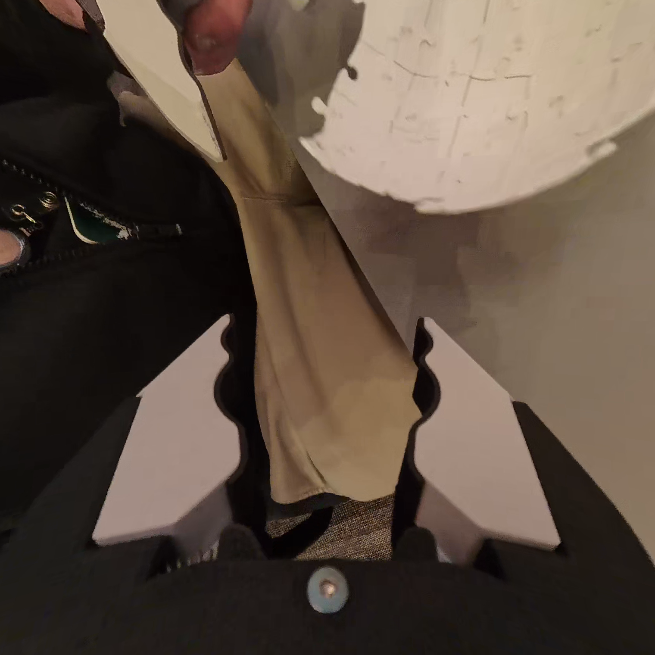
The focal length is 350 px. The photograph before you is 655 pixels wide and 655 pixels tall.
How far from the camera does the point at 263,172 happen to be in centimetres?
27.1

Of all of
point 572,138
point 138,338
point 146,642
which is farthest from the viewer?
point 138,338

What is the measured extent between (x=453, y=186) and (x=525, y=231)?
0.159 ft

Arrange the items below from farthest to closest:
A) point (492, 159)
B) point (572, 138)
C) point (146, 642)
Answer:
point (492, 159) > point (572, 138) > point (146, 642)

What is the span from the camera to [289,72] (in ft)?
0.778

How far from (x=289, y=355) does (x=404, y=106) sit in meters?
0.164

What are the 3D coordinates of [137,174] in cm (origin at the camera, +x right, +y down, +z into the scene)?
(-12.4, -9.8, 23.3)

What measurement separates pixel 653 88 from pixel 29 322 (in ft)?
0.836

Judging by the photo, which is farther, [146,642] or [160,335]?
[160,335]

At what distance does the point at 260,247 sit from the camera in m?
0.254

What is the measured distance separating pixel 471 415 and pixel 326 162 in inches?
4.46

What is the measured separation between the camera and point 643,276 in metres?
0.127

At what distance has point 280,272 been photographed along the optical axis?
25.8 centimetres

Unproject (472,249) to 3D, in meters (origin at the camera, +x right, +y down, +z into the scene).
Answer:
(0.068, -0.035, 0.164)

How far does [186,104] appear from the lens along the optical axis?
142 millimetres

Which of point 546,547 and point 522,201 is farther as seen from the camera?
point 522,201

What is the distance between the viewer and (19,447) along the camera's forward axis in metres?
0.167

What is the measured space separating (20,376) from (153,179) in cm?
14.6

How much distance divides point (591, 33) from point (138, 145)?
24.9 cm

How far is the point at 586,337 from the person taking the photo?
0.137 metres

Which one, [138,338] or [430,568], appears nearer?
[430,568]

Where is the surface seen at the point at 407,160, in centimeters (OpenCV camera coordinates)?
(3.1, -6.6, 14.2)

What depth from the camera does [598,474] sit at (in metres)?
0.133
